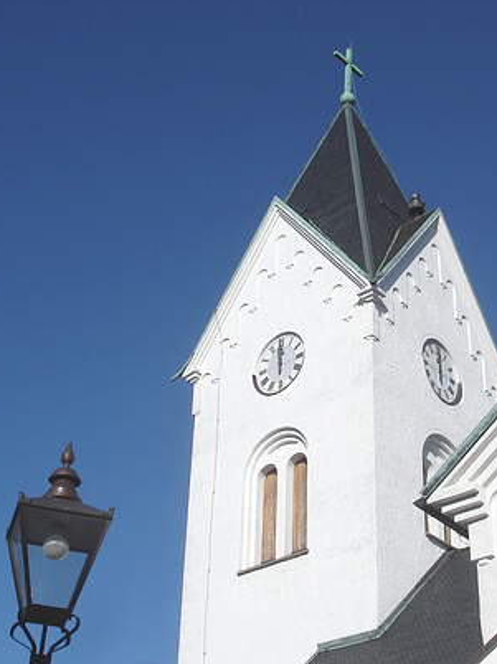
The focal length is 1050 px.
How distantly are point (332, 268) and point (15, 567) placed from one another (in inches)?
695

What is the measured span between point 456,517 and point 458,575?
974 cm

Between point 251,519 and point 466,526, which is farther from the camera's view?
point 251,519

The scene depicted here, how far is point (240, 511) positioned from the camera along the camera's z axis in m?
21.9

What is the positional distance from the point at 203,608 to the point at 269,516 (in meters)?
2.31

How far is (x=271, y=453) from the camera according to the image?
22.3m

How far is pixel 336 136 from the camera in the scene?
28865mm

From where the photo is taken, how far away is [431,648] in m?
16.1

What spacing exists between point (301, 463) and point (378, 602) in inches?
170

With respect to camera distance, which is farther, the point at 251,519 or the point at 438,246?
the point at 438,246

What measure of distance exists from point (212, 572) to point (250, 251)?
8432 millimetres

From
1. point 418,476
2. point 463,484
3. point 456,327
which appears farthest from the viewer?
point 456,327

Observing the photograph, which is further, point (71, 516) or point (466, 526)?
point (466, 526)

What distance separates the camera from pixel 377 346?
2157 centimetres

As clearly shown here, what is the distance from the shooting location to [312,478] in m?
20.9

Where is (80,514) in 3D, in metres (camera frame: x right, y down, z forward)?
(-1.00, 1.08, 6.25)

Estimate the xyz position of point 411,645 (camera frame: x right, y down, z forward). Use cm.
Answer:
(263, 503, 1661)

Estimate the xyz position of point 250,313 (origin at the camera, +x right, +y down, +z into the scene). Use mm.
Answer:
(43, -447, 25121)

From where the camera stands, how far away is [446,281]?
25.6 metres

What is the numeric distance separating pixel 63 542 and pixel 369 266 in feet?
56.6

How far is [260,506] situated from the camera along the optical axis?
22.0 m

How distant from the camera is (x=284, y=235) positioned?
84.6ft

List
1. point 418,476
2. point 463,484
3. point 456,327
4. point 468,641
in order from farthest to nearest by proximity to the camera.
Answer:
1. point 456,327
2. point 418,476
3. point 468,641
4. point 463,484
